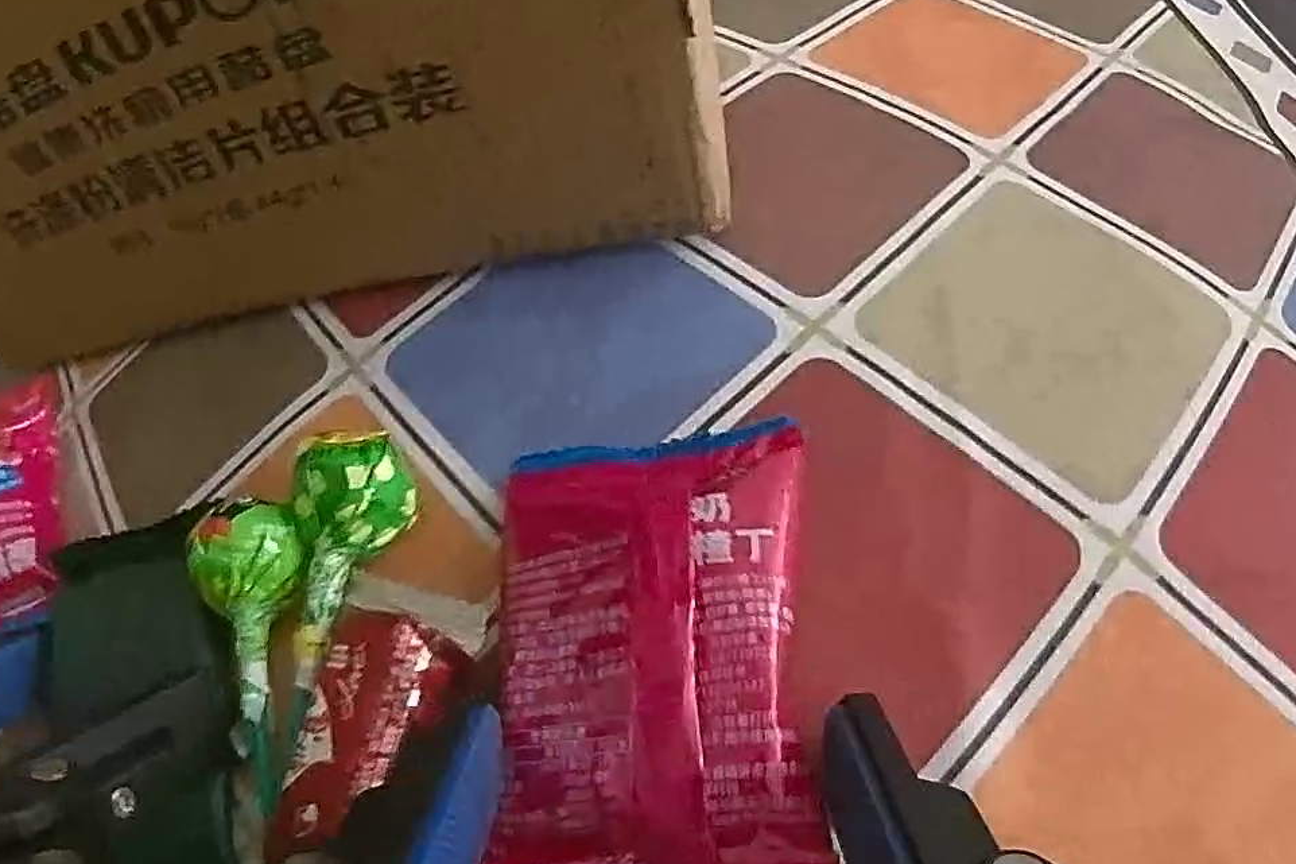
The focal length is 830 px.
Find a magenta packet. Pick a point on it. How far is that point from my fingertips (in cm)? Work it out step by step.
Where the fingertips would meet: pixel (668, 720), depth ≈ 12.9 cm
Magenta packet: pixel (664, 642), depth ≈ 12.0 cm
Ahead = object depth − fingertip depth = 12.0 − 12.9 = -0.9 cm
Right of the fingertips ≈ -0.1 cm
Down from the fingertips ≈ -1.4 cm
Total distance = √(ahead² + right² + down²) = √((-0.9)² + (-0.1)² + (-1.4)²) = 1.7 cm
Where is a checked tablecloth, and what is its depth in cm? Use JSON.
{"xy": [1055, 318], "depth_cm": 15.8}
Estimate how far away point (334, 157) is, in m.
0.153
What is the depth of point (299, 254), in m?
0.178
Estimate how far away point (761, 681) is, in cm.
11.6
